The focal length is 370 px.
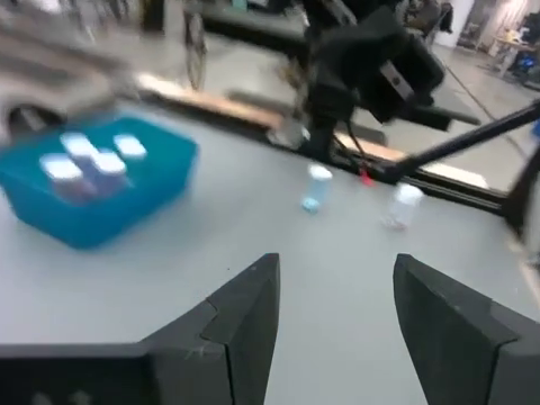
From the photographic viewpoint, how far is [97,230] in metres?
0.386

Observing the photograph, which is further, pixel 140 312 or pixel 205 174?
pixel 205 174

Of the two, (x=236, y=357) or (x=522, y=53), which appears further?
(x=522, y=53)

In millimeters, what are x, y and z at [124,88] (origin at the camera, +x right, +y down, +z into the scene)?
(-267, -211, 700)

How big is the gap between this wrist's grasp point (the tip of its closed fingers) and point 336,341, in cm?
27.3

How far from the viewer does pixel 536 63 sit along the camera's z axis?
376.5 cm

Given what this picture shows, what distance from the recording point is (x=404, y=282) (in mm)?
92

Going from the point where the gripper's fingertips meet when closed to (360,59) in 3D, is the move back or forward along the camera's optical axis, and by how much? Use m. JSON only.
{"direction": "forward", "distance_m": 0.173}

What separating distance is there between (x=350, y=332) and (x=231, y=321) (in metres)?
0.327

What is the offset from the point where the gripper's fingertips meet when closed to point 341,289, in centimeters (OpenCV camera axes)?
(6.1, 7.9, 29.9)

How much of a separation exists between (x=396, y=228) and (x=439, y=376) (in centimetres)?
46.8

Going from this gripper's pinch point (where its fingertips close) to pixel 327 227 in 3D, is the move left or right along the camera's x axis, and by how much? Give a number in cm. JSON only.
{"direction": "right", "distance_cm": 5.9}

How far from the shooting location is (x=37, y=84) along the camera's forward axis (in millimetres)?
2646

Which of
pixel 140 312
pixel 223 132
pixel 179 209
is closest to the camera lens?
pixel 140 312

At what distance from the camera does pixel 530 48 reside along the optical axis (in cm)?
376.5

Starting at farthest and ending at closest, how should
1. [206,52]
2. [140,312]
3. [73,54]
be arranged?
[73,54] > [206,52] > [140,312]

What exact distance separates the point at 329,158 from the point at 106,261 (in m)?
0.387

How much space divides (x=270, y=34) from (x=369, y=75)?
64.7 centimetres

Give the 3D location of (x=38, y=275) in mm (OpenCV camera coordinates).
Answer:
(-216, 69, 362)

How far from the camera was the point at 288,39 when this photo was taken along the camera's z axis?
848 millimetres

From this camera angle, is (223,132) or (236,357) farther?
(223,132)

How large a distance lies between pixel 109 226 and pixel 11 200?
9.8 centimetres

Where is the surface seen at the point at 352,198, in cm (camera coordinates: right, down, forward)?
(13.1, -0.6, 56.5)

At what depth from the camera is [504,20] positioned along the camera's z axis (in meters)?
3.829

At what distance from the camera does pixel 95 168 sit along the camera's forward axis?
418mm

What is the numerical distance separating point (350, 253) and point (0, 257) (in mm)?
371

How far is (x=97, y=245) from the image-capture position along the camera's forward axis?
396mm
